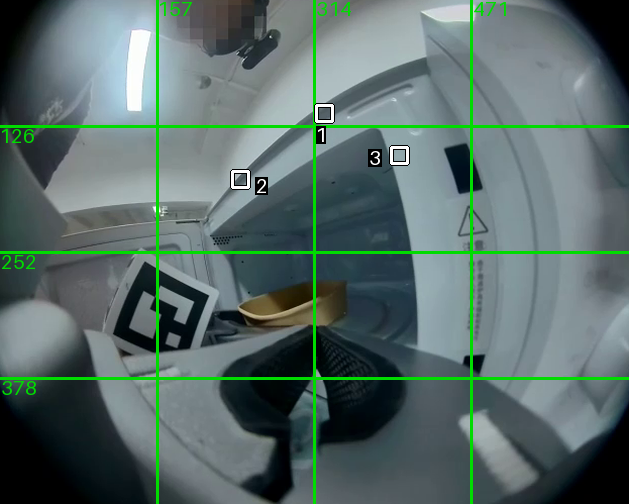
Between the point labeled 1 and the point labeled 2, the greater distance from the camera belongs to the point labeled 2.
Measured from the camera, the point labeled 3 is 2.5 in away.
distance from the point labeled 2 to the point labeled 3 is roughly 5.9 in
